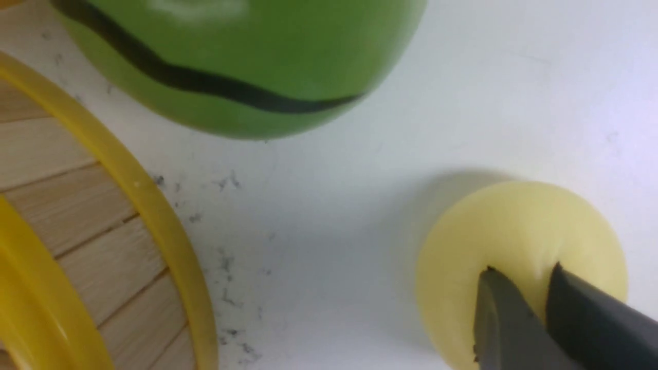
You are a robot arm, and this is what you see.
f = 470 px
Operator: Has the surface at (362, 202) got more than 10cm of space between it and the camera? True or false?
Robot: true
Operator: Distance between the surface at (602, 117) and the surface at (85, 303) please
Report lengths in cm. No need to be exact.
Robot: 14cm
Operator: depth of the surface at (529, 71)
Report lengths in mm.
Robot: 130mm
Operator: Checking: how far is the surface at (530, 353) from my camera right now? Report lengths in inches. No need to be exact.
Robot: 3in
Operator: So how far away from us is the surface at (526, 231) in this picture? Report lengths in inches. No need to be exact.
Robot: 5in
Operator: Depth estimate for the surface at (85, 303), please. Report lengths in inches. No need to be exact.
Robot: 4in
